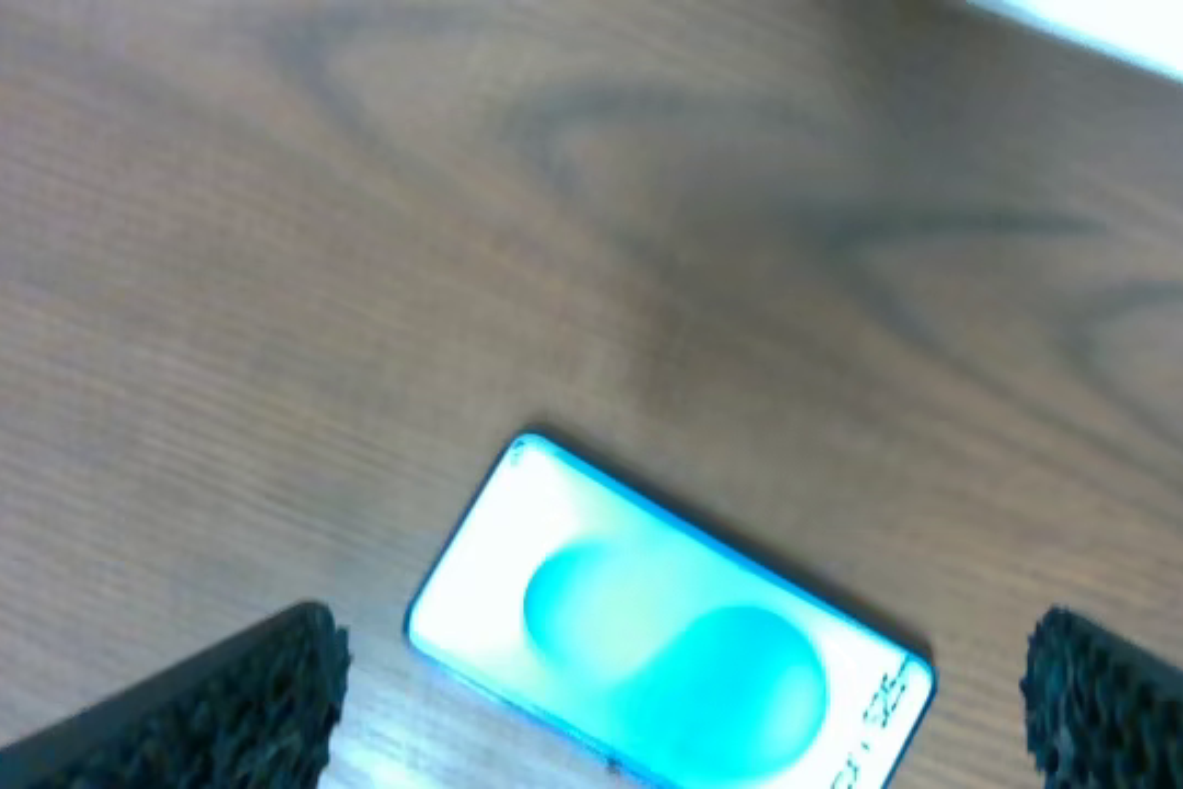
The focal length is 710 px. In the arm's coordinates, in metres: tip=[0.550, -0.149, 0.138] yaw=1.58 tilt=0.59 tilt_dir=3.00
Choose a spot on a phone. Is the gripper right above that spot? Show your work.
Phone: pixel (590, 605)
Spot straight below the gripper: (645, 555)
Gap right in the image ≈ -0.017 m
Gap up in the image ≈ -0.016 m
Image right, in the arm's axes = (cos(yaw), sin(yaw)) = (cos(1.58), sin(1.58)) = (-0.009, 1.000)
Image up, in the arm's axes = (-sin(yaw), cos(yaw)) = (-1.000, -0.009)
Move = gap right × image right + gap up × image up = -0.017 × (-0.009, 1.000) + (-0.016) × (-1.000, -0.009) = (0.016, -0.017) m
New position = tip + move = (0.550, -0.149) + (0.016, -0.017) = (0.566, -0.166) m
Length of the move = √(0.016² + (-0.017)²) = 0.023 m
Lined up (within 0.02 m)? 0.023 ≥ 0.02, so no
